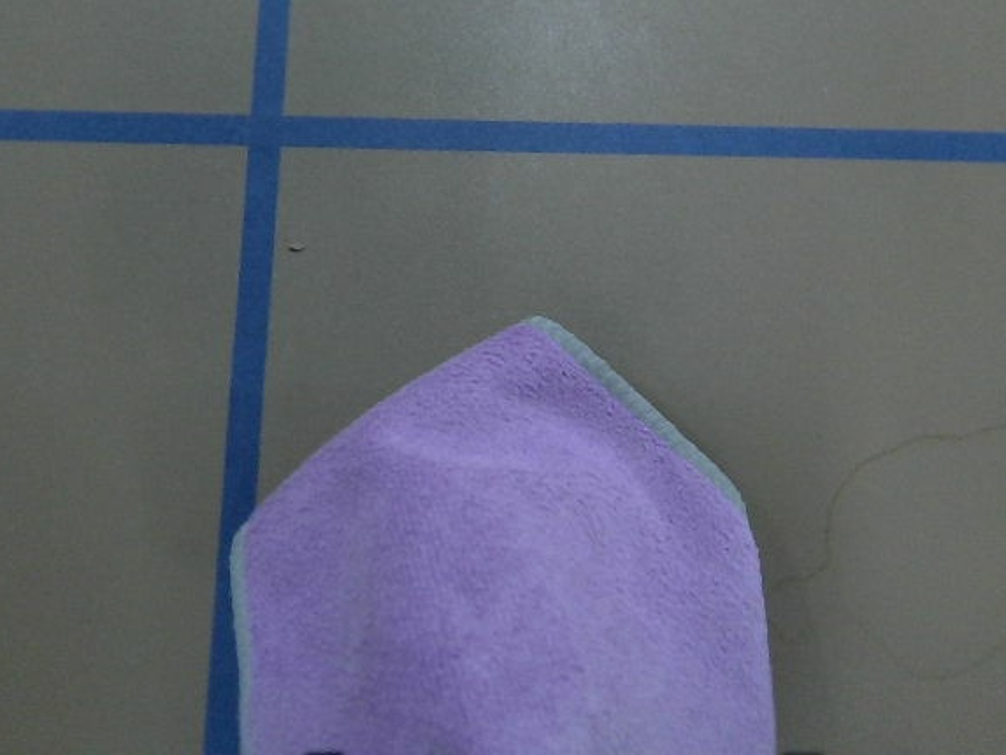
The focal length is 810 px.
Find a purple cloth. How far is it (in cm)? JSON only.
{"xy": [499, 571], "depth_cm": 17.6}
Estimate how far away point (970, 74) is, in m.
0.264
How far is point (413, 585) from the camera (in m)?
0.175
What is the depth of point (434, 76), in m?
0.259
